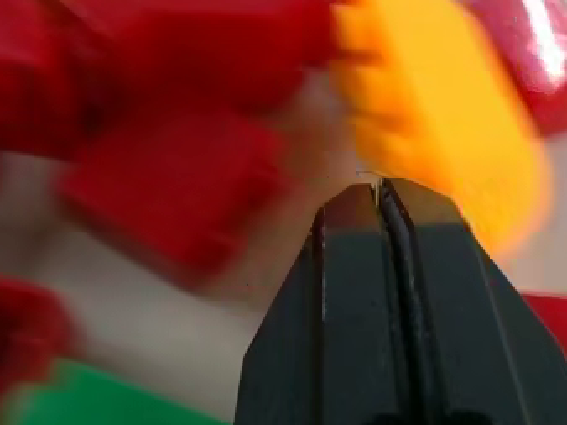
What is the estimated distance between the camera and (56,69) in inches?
4.52

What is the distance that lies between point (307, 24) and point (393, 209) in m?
0.059

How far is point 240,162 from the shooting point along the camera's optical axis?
118 mm

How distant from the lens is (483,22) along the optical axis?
136mm

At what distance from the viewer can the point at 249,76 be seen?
0.424 feet

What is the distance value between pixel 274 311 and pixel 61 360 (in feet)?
0.139

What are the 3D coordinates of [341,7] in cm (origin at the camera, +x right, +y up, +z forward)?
(1.2, 4.1, 13.0)

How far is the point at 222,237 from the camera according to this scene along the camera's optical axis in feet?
0.380

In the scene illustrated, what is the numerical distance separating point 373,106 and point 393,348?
0.221ft

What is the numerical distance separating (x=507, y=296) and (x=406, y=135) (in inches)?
2.03

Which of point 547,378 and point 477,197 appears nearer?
point 547,378

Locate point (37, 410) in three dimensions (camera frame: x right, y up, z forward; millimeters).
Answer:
(-33, -26, 95)

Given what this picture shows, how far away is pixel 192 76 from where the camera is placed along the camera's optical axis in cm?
12.7

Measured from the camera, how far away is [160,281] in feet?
0.399

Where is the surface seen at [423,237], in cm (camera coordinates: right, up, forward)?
(1.5, -0.3, 7.2)

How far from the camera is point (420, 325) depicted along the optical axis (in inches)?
2.54

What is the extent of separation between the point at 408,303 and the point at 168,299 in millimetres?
63

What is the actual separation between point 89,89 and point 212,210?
3.4 cm

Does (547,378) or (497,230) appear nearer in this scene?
(547,378)

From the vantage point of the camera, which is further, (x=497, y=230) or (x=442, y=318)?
(x=497, y=230)

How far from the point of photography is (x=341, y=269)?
0.228 feet
